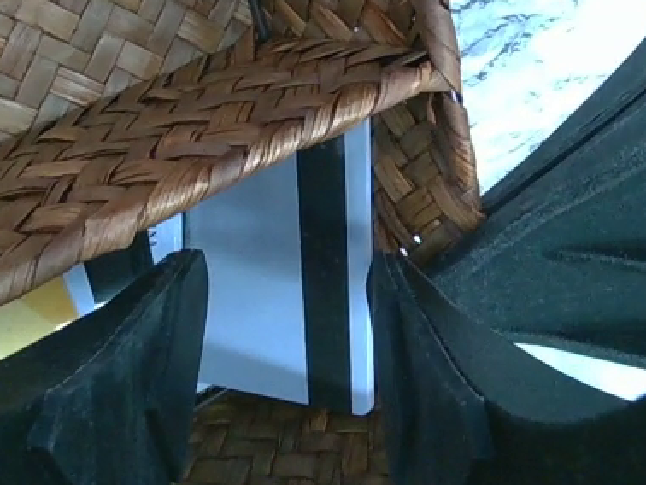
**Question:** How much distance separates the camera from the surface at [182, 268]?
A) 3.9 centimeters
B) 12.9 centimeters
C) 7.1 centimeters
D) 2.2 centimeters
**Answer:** B) 12.9 centimeters

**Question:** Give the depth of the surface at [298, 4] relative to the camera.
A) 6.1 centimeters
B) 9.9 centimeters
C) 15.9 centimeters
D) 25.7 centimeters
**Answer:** C) 15.9 centimeters

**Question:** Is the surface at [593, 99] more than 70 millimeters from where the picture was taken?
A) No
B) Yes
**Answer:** B) Yes

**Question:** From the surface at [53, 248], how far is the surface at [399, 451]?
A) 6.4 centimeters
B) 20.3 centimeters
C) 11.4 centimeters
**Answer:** A) 6.4 centimeters

